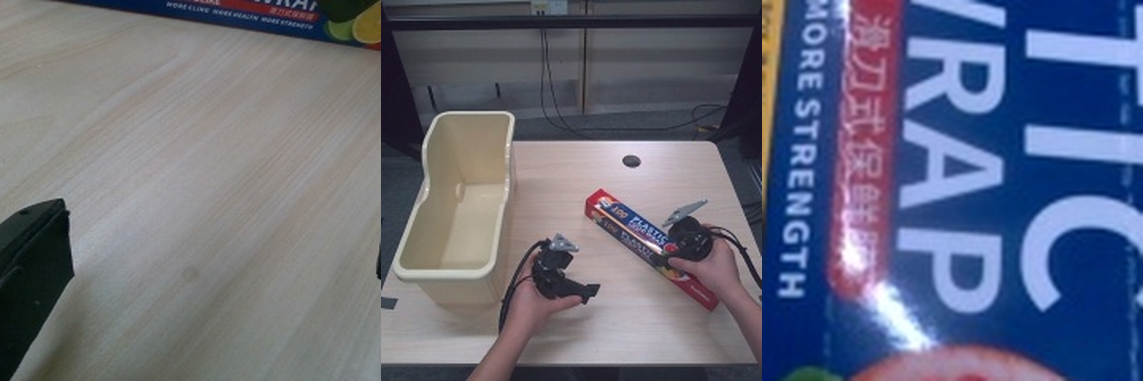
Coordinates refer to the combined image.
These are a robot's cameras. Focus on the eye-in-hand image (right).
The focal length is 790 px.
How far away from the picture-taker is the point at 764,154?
0.071m

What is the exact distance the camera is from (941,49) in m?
0.076

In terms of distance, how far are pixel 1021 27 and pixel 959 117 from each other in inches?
0.44

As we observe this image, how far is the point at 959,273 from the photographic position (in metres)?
0.068

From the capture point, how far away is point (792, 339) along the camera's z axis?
6.5 cm

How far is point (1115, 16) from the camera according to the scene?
0.260ft

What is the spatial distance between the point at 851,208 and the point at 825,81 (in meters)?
0.013

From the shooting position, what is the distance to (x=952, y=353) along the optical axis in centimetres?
6.6

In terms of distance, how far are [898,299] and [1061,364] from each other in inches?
0.58

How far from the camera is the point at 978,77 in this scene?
7.5 cm

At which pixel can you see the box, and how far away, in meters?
(1006, 270), 0.069 meters

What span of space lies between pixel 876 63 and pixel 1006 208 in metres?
0.018

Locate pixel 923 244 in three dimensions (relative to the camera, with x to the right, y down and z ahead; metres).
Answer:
(-0.003, 0.005, 0.069)

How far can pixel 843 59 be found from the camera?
0.243ft

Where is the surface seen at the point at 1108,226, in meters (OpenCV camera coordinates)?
(0.014, 0.003, 0.072)
